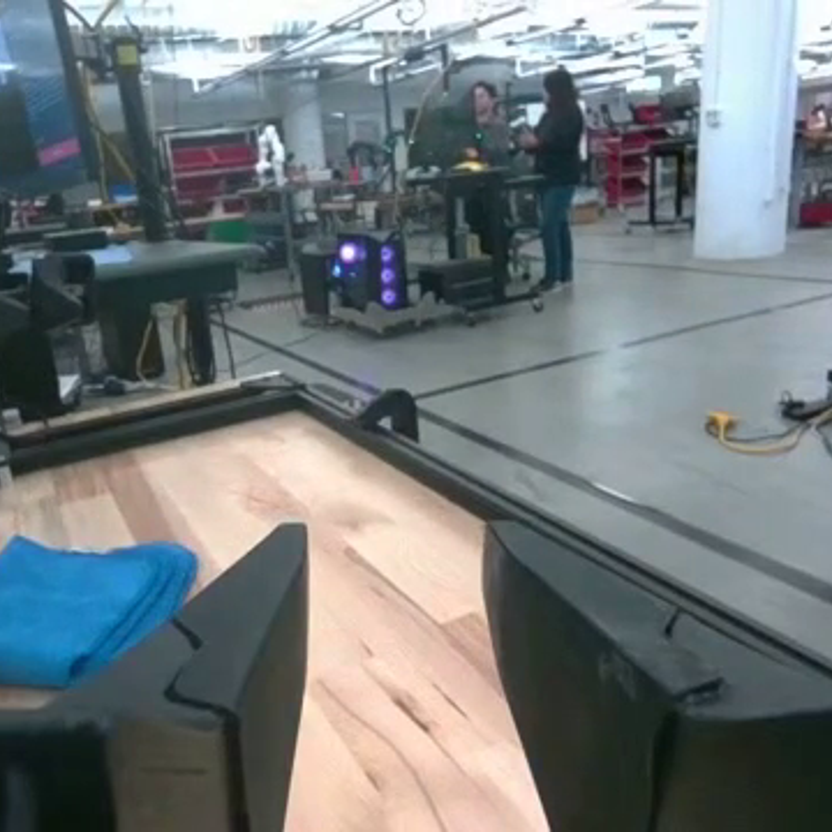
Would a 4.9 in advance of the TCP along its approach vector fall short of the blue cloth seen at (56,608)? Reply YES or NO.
YES
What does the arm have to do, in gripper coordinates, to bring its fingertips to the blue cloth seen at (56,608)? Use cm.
Go 17.5 cm to the left, 21.5 cm down and 29.4 cm forward.
